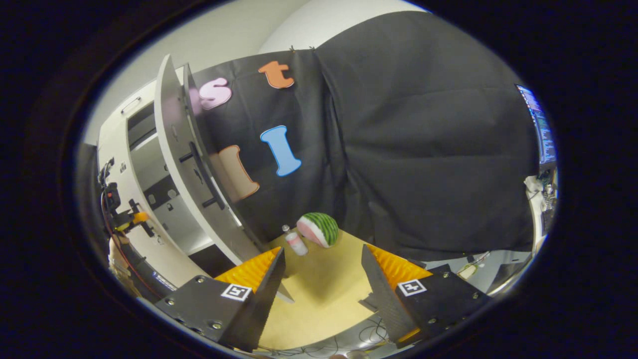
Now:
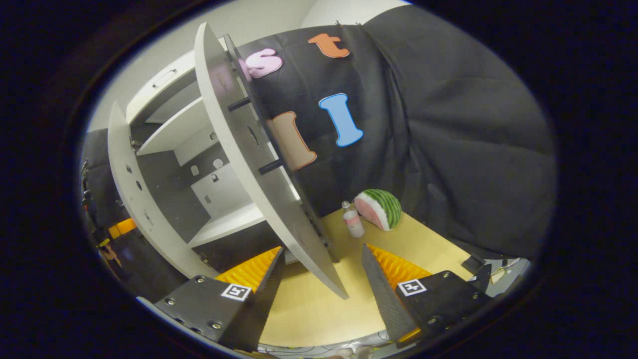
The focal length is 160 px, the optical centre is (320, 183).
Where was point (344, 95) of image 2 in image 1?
[283, 128]
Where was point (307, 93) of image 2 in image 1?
[250, 126]
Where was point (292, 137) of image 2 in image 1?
[236, 170]
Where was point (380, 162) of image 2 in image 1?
[319, 188]
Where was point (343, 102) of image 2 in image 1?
[283, 134]
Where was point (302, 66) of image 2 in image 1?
[248, 97]
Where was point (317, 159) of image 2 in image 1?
[260, 189]
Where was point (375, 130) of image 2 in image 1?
[312, 159]
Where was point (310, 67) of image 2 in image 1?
[255, 99]
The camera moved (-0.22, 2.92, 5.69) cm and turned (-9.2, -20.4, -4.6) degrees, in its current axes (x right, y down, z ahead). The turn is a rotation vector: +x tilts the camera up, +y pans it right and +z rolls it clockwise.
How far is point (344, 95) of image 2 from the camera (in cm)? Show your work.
In image 1: (283, 128)
Lens distortion: too large to triangulate
Depth ≈ 72.1 cm
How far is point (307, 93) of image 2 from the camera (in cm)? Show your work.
In image 1: (250, 126)
Lens distortion: too large to triangulate
Depth ≈ 67.9 cm
